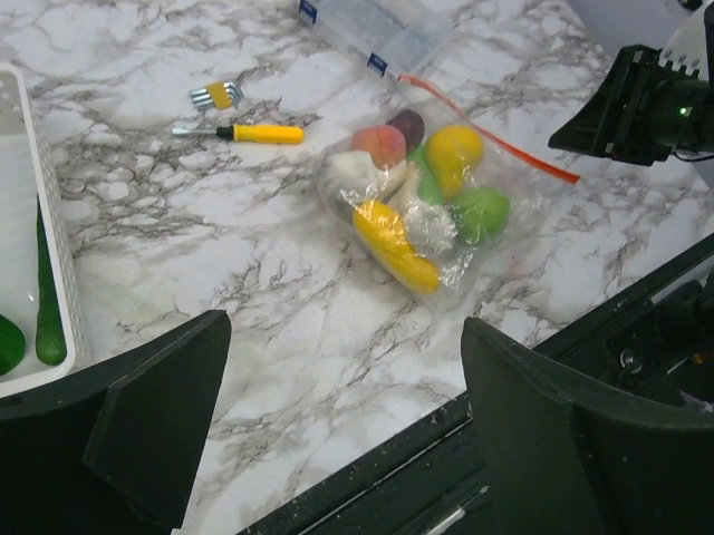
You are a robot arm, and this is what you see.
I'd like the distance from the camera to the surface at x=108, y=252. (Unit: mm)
436

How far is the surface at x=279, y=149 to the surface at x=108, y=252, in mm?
221

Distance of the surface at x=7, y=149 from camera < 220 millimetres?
no

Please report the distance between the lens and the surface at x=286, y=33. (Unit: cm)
59.3

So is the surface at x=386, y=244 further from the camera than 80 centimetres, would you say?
no

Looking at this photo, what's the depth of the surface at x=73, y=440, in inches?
2.7

